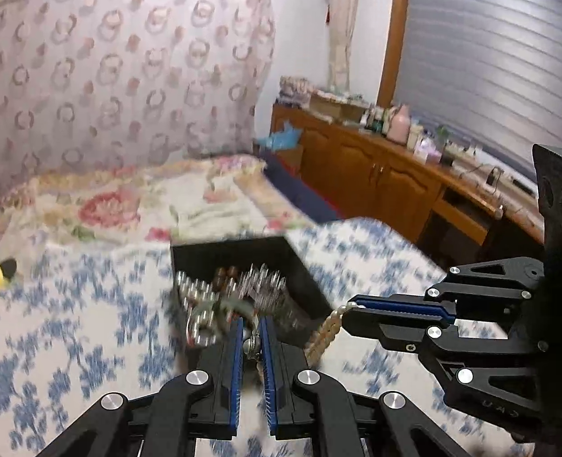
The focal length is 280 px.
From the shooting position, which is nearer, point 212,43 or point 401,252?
point 401,252

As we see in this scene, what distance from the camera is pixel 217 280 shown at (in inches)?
11.27

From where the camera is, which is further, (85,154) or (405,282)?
(85,154)

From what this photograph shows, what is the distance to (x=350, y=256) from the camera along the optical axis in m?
0.403

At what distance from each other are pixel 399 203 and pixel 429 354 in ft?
4.750

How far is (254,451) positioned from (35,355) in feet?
0.744

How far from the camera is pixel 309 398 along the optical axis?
7.0 centimetres

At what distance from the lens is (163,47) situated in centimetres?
148.2

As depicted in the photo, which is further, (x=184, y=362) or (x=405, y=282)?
(x=405, y=282)

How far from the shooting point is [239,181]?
1.232 meters

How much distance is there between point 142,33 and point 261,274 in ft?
6.378

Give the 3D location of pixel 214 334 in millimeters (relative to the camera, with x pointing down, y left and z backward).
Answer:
(100, 62, -243)

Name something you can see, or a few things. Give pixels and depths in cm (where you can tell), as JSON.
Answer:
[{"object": "cloth", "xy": [73, 354], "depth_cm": 18.5}, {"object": "wooden cabinet", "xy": [378, 174], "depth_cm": 150.4}, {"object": "strand", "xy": [324, 331]}, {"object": "flowered bed", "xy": [145, 210], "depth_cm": 93.2}, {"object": "pearl necklace", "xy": [253, 347]}, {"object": "black open box", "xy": [299, 271], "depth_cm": 28.6}]

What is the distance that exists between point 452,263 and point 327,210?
0.934 meters

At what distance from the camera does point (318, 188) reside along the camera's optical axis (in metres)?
1.938

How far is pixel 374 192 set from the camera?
1545 millimetres

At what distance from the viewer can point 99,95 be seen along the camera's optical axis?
55.22 inches

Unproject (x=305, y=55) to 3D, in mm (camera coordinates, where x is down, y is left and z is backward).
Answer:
(-1519, -249, -2071)
